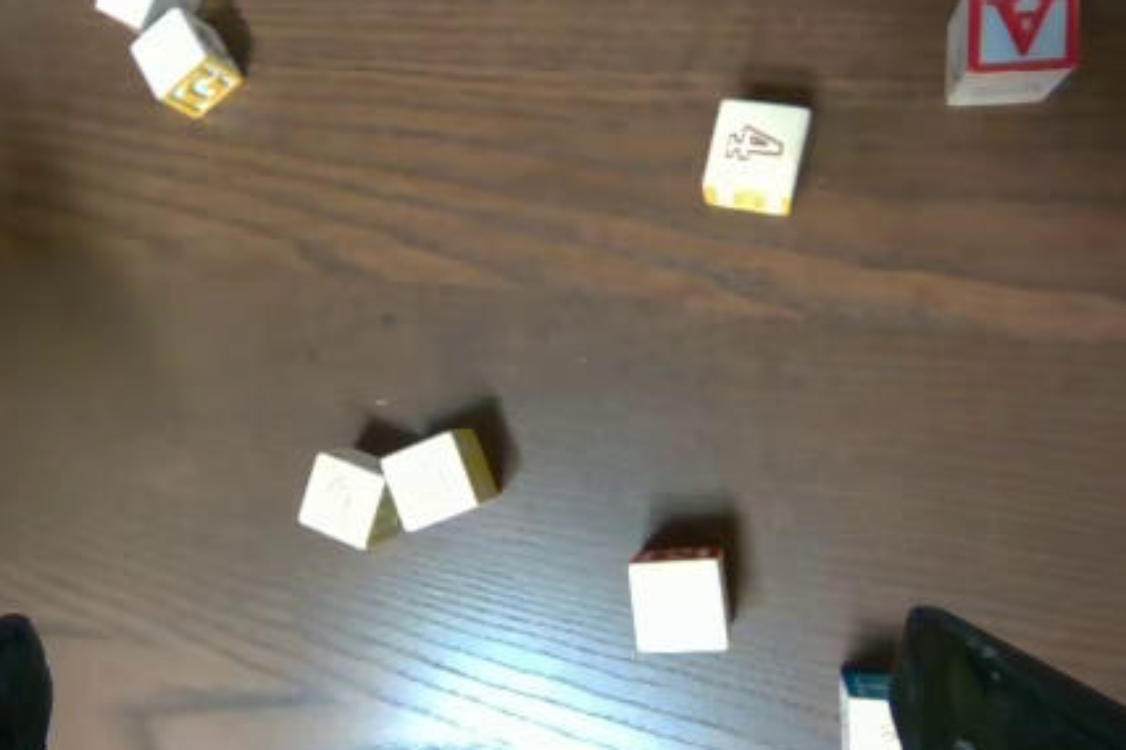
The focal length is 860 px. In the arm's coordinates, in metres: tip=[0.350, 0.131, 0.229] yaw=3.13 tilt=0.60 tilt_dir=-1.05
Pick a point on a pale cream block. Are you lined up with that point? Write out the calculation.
Pale cream block: at (440, 477)
Where the gripper would land if lowered vertically: (665, 514)
Offset right in the image ~ -0.078 m
Offset up in the image ~ 0.013 m
Image right, in the arm's axes = (cos(yaw), sin(yaw)) = (cos(3.13), sin(3.13)) = (-1.000, 0.012)
Image up, in the arm's axes = (-sin(yaw), cos(yaw)) = (-0.012, -1.000)
Move = offset right * image right + offset up * image up = -0.078 * (-1.000, 0.012) + 0.013 * (-0.012, -1.000) = (0.078, -0.014) m
Target = tip + move = (0.350, 0.131) + (0.078, -0.014) = (0.428, 0.117) m
Length of the move = sqrt(0.078**2 + (-0.014)**2) = 0.079 m
Lined up (within 0.02 m)? 0.079 >= 0.02, so no
